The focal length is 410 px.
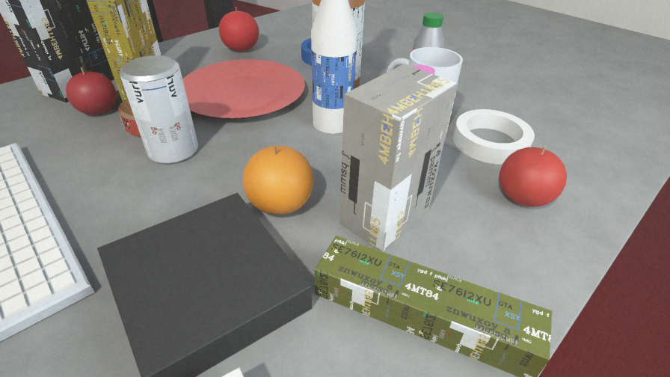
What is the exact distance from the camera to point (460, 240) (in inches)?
17.31

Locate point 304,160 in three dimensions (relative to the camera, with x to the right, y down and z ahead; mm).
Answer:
(-33, -30, 443)

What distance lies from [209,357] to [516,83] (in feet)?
2.210

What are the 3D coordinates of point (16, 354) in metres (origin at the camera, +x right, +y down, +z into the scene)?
(-0.262, 0.136, 0.334)

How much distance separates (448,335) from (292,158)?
22.7 cm

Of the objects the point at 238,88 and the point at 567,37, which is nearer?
the point at 238,88

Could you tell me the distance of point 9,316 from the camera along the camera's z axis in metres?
0.345

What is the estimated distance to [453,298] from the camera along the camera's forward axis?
0.338m

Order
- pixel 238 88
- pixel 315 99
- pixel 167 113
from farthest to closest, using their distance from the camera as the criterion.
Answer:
pixel 238 88
pixel 315 99
pixel 167 113

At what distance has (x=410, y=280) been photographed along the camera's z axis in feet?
1.153

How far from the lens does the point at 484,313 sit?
0.328 m

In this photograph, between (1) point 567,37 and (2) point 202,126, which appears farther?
(1) point 567,37

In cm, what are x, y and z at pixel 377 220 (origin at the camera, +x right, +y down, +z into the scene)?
(4.2, 3.1, 40.4)

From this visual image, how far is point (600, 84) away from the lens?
736 mm

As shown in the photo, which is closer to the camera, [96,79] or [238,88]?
[96,79]

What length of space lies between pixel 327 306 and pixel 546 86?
596 millimetres

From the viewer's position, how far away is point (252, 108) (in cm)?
63.6

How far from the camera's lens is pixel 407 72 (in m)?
0.384

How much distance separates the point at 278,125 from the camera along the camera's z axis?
0.610 metres

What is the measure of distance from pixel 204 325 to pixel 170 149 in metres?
0.272

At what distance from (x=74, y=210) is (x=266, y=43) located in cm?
53.1

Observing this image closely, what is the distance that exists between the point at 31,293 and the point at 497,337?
1.299ft

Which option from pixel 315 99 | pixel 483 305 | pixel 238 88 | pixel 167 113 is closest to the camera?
pixel 483 305
